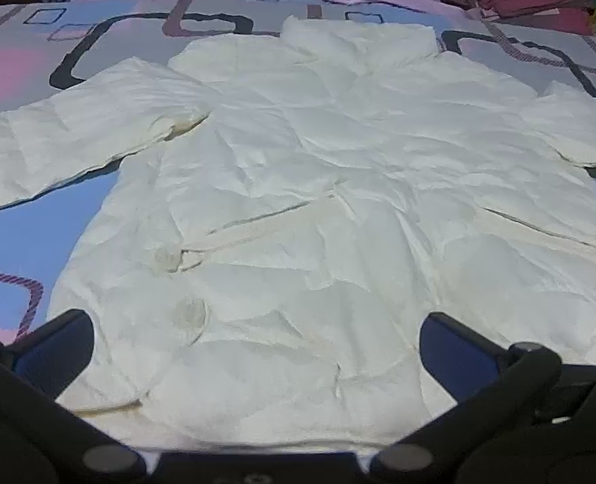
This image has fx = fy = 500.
(1) How far apart, point to point, are the point at (190, 1) and the point at (200, 340) (millimeters)?
Solution: 700
(2) Give me the depth of the point at (325, 69). Use millimeters.
Solution: 606
(3) Guess how far the point at (200, 340) is from the lens. Use millimeters.
Solution: 324
